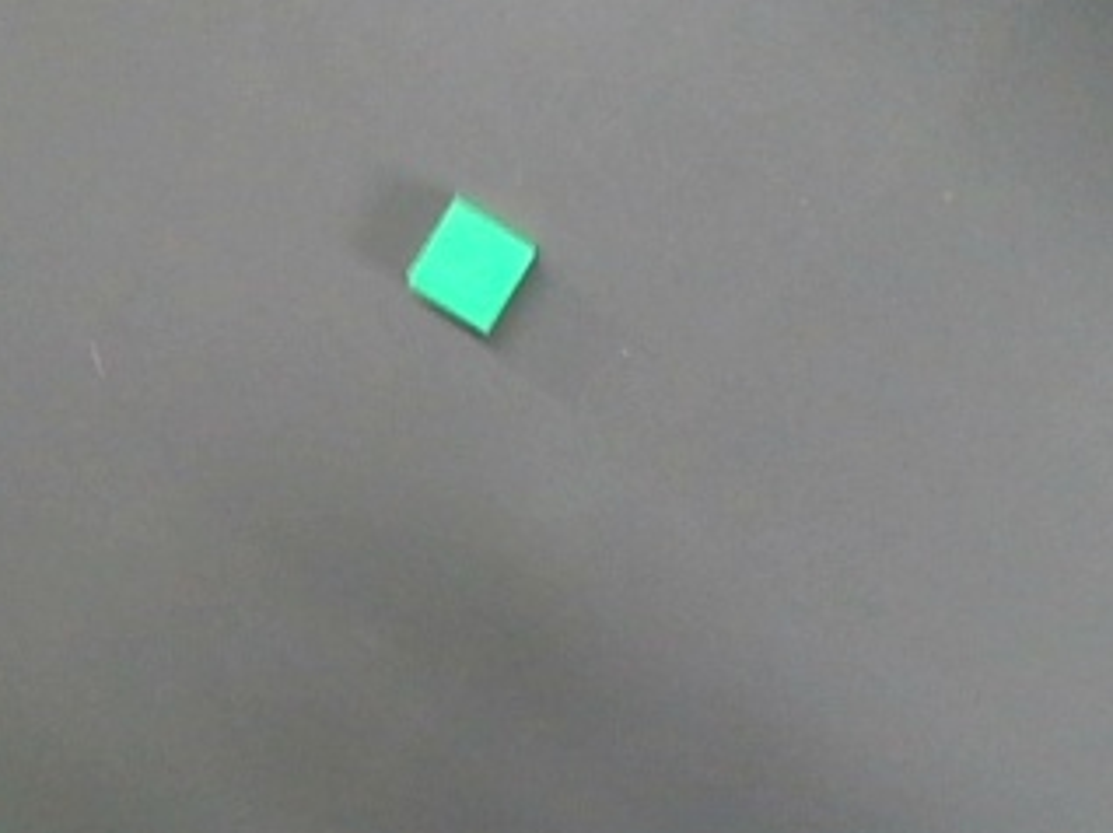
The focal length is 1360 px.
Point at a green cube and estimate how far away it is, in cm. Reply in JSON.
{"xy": [474, 264], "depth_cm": 52.2}
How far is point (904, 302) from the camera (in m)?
0.532
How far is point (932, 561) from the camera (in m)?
0.560
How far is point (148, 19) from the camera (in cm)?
51.5
